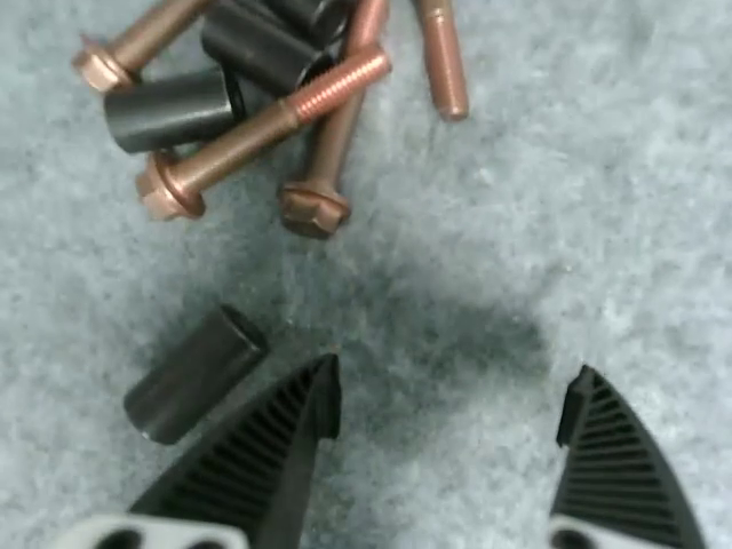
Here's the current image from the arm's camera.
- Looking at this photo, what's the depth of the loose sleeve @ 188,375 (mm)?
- Approximately 127 millimetres.
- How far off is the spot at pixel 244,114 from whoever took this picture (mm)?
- Approximately 147 millimetres.
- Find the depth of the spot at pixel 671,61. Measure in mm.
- Approximately 143 millimetres.
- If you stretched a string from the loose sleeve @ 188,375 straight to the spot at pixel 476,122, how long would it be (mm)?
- Approximately 101 millimetres.
